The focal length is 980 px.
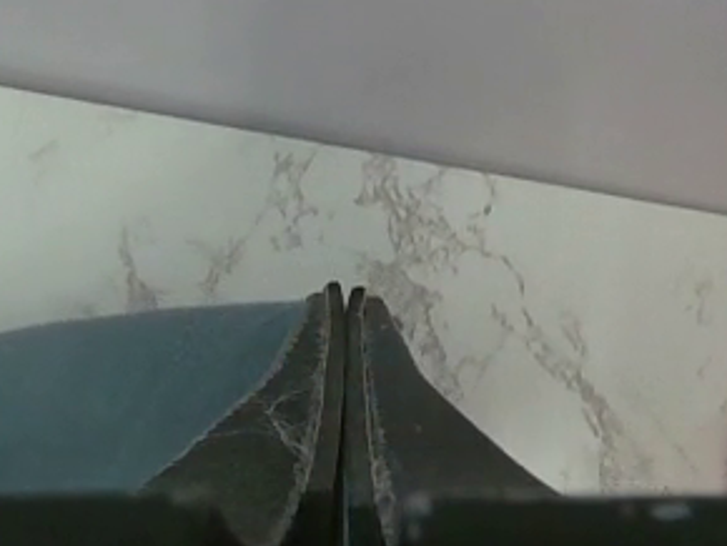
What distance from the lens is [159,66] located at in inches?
14.80

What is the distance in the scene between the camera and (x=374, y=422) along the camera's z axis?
0.097m

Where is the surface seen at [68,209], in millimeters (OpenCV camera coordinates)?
(-118, -26, 390)

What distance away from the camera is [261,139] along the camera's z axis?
1.322ft

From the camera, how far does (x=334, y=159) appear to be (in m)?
0.401

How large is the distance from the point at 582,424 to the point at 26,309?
215 mm

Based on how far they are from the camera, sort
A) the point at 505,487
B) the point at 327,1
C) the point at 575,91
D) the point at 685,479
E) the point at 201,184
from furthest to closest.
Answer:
the point at 201,184, the point at 685,479, the point at 575,91, the point at 327,1, the point at 505,487

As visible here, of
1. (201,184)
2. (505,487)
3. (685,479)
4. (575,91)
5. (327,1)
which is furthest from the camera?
(201,184)

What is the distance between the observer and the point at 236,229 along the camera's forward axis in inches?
15.34

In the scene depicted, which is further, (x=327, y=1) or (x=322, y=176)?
(x=322, y=176)

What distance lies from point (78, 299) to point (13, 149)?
7.2 cm

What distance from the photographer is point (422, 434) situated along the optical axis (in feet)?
0.308

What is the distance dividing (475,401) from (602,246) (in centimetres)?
8.2

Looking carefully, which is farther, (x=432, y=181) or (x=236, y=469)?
(x=432, y=181)

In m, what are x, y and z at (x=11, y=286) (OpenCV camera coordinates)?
(-0.136, 0.005, 0.380)

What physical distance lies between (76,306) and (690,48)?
0.789 ft

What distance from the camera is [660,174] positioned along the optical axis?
379 mm

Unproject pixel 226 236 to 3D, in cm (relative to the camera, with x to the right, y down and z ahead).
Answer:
(-5.4, -1.5, 38.9)

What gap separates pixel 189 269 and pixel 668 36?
19.7 cm

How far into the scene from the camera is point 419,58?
1.099ft

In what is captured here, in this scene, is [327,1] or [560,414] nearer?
[327,1]

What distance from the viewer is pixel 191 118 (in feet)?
1.351

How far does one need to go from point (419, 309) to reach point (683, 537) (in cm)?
34.8
